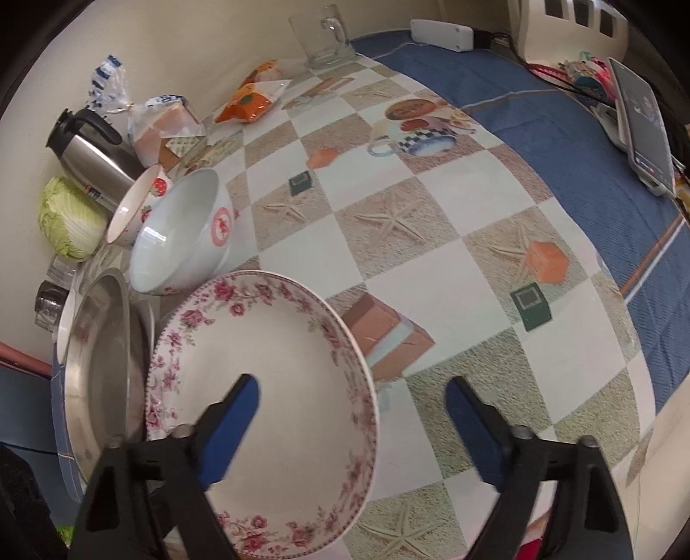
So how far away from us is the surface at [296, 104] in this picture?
About 10.7 inches.
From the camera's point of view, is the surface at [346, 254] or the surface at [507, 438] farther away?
The surface at [346, 254].
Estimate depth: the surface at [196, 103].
About 14.0 inches.
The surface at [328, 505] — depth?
About 4.4 inches.
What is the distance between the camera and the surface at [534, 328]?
About 4.7 inches.
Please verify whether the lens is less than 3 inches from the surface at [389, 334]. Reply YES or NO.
NO.
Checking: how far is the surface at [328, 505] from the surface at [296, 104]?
About 16.2 inches.
